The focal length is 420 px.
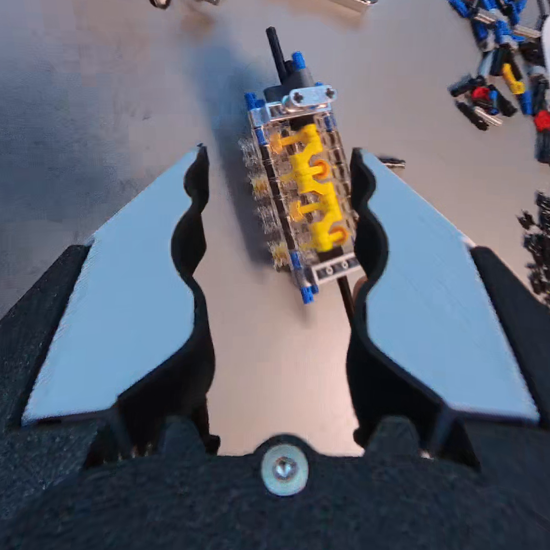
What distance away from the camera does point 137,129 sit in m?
0.178

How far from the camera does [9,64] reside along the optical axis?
0.159 metres

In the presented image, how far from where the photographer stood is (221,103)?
19.1 centimetres

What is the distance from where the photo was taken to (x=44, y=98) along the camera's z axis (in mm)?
165

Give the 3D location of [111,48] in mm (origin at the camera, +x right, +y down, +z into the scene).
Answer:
(-72, -101, 172)

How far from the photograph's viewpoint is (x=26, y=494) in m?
0.059

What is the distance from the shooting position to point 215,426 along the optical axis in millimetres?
197

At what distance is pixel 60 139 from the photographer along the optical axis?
0.168m

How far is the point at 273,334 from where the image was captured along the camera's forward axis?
205mm

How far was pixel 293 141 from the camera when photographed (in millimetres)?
179

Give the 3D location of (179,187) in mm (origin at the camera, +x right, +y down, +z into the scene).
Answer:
(-26, -25, 111)

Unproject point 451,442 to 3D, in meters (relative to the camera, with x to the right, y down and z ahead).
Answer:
(0.026, 0.024, 0.068)
